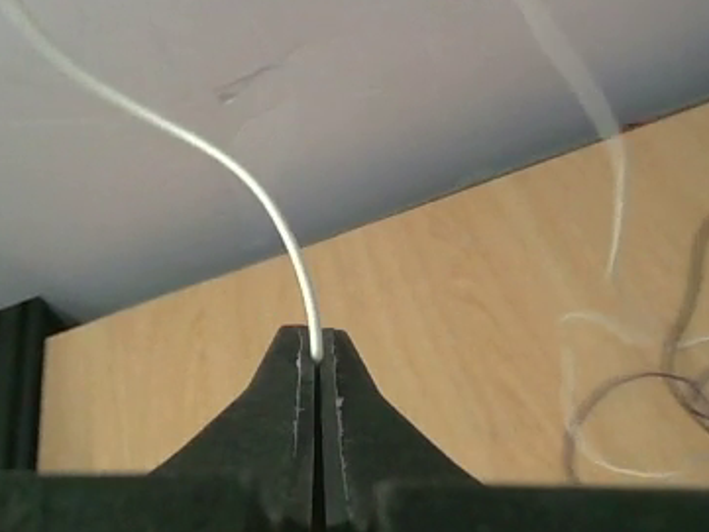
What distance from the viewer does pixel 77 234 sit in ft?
2.202

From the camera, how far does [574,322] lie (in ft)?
1.723

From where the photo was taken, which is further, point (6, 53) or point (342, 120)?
point (342, 120)

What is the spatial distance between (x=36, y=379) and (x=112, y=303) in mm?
119

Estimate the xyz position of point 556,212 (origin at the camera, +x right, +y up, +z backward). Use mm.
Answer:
(156, 41, -597)

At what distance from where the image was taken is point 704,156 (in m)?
0.597

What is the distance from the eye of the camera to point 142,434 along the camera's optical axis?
1.842 feet

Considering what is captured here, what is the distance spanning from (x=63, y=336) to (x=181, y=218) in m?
0.143

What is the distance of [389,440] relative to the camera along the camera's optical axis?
9.0 centimetres

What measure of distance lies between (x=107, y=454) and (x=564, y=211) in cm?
38.8

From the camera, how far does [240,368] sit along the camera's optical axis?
58.0cm

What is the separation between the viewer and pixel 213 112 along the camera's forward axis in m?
0.621

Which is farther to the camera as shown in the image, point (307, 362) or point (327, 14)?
point (327, 14)

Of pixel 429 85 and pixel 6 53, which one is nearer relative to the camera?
pixel 6 53

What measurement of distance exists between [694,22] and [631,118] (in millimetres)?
97

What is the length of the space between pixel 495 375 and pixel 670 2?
361 millimetres

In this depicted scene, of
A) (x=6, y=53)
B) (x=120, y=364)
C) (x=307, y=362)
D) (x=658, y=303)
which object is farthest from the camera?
(x=120, y=364)

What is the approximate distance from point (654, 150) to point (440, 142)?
0.178m

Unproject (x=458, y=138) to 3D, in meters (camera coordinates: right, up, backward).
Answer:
(0.092, 0.114, -0.686)

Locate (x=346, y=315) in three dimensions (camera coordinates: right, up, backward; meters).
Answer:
(-0.006, -0.037, -0.589)

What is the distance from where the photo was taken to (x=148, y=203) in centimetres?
66.5

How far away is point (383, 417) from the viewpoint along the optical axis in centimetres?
9.8

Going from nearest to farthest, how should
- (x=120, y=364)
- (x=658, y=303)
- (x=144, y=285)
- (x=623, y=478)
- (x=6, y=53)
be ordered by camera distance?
(x=623, y=478) < (x=658, y=303) < (x=6, y=53) < (x=120, y=364) < (x=144, y=285)
